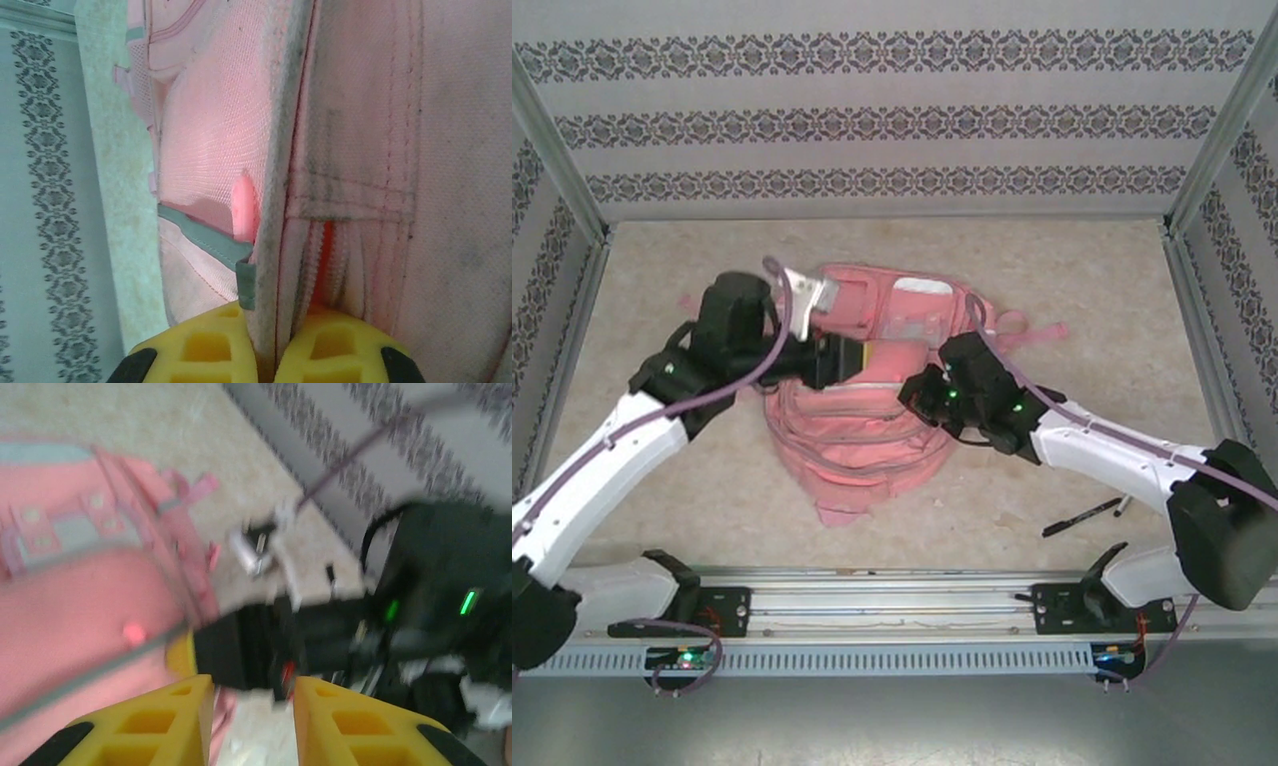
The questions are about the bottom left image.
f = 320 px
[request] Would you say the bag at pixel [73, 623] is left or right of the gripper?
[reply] left
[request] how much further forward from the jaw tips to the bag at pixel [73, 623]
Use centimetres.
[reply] 13.9 cm
